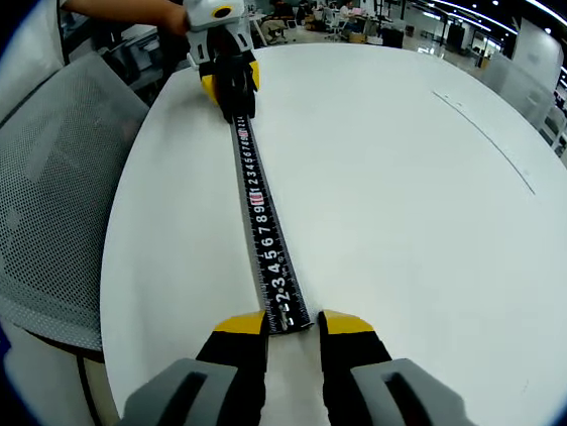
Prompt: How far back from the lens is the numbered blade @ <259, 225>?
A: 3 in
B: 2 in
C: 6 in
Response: C: 6 in

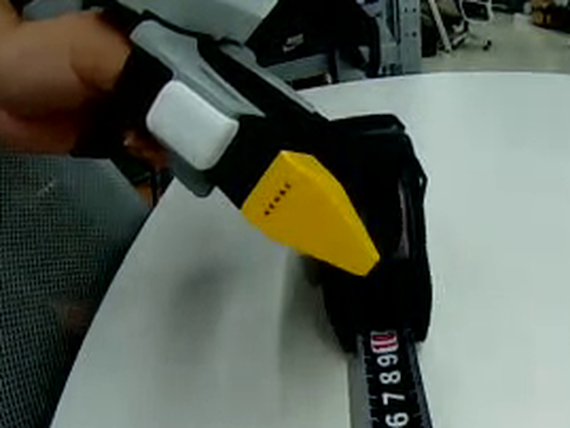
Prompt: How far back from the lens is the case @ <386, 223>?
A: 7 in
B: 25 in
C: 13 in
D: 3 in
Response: A: 7 in

